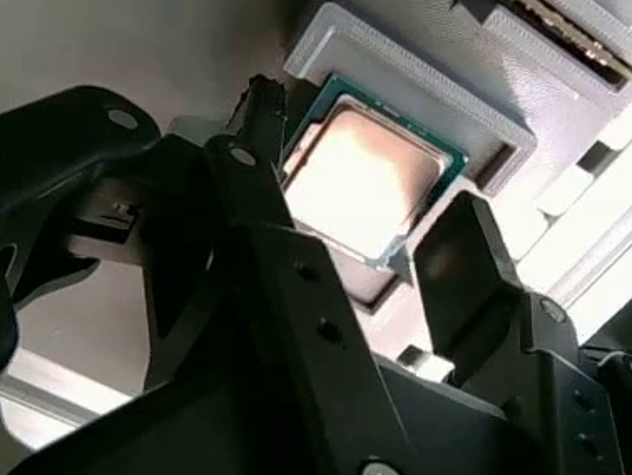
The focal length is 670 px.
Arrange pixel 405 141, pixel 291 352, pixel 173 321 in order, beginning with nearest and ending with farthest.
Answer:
pixel 291 352
pixel 173 321
pixel 405 141

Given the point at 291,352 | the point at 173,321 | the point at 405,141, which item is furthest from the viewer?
the point at 405,141

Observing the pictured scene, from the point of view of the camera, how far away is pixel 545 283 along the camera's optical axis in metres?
0.191

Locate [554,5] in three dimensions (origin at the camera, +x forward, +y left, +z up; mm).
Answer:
(122, -45, 43)

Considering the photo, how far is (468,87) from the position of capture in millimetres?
153

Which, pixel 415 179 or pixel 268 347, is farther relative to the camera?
pixel 415 179

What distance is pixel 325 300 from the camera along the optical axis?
87 millimetres

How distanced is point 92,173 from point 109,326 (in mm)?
104

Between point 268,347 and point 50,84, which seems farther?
point 50,84

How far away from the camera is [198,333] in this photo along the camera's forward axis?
0.102 m

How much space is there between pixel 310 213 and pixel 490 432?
0.255 ft

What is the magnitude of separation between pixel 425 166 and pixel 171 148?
0.200 ft

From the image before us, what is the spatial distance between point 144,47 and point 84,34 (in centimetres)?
1.4

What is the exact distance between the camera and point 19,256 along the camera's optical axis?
0.088 meters

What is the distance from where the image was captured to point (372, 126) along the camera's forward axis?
0.144m

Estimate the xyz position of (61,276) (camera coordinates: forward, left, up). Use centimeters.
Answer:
(10.3, 4.0, -0.6)

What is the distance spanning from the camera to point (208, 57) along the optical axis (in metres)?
0.150

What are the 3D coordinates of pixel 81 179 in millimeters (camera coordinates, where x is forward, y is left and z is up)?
(96, 34, 8)

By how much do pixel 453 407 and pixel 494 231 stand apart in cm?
5.8

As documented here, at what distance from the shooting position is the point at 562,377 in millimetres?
99

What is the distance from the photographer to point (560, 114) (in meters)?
0.157

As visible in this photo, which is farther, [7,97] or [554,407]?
[7,97]
